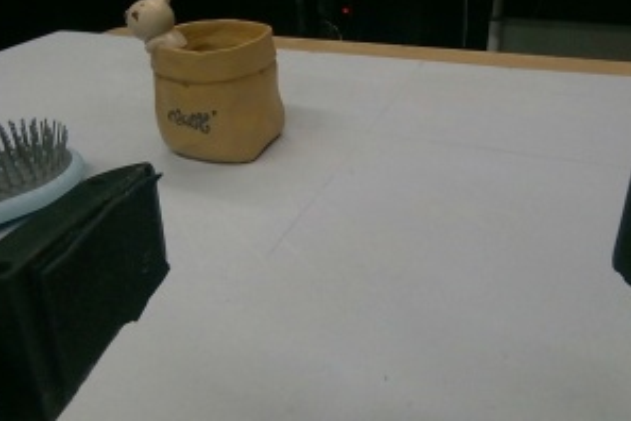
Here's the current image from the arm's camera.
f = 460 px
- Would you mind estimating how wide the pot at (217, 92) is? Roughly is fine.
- 8 cm
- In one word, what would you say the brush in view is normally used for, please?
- Grooming
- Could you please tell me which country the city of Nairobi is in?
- Nairobi is in Kenya.
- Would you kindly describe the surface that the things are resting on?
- A white tabletop
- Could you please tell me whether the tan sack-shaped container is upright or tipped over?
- Upright
